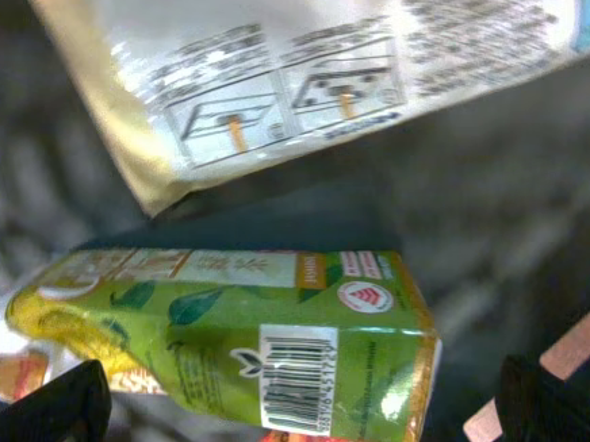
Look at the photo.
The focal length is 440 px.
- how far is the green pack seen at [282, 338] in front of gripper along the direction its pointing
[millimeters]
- 14 millimeters
